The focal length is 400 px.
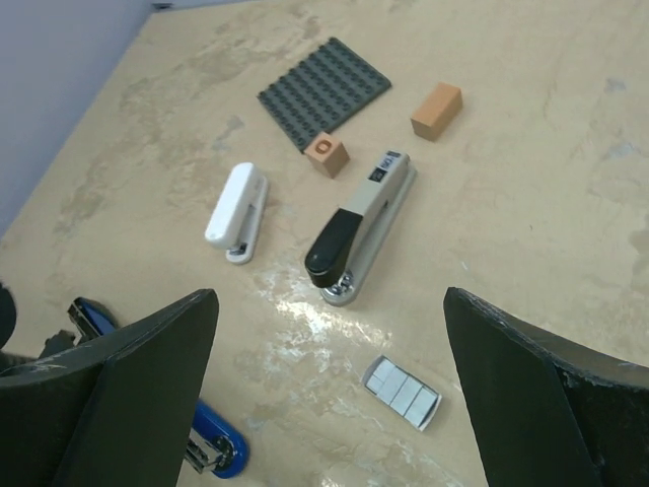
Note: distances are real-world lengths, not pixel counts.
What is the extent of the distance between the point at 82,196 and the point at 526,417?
65.5 cm

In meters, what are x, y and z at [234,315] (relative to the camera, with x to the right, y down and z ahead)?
(-0.098, 0.065, 0.399)

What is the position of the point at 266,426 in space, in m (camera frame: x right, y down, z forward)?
(-0.057, 0.151, 0.340)

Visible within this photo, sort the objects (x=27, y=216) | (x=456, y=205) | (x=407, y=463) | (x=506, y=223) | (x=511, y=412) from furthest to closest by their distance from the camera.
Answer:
(x=27, y=216) > (x=456, y=205) > (x=506, y=223) > (x=407, y=463) > (x=511, y=412)

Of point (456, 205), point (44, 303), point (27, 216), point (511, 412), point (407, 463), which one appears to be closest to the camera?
point (511, 412)

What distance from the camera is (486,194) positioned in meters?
0.355

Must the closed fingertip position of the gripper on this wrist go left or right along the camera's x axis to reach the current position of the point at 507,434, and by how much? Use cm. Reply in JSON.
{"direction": "right", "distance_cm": 4.4}

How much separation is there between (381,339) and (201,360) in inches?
8.78

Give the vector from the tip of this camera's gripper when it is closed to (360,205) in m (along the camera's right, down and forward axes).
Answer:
(0.025, -0.055, 0.190)

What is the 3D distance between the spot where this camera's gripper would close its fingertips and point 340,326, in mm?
210

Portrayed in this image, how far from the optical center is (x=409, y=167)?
0.387m

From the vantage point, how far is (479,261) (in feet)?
1.091

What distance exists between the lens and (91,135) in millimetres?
648

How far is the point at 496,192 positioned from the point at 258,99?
335 millimetres

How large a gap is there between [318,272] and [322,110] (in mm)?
233

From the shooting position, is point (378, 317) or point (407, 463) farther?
point (378, 317)

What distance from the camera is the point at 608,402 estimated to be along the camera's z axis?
6.1cm

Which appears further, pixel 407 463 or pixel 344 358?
pixel 344 358

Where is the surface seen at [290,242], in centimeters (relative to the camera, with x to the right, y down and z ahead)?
(-4.3, -0.7, 41.1)

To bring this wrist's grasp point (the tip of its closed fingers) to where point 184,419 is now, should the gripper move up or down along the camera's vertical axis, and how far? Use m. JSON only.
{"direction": "down", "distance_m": 0.033}

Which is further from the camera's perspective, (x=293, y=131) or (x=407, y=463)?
(x=293, y=131)

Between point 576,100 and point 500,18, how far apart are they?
145 millimetres

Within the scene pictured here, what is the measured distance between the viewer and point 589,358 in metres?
0.082

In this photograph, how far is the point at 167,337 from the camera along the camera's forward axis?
106 mm

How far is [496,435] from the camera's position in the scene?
10.3cm

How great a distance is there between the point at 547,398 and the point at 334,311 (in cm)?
28.7

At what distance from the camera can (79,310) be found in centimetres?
44.3
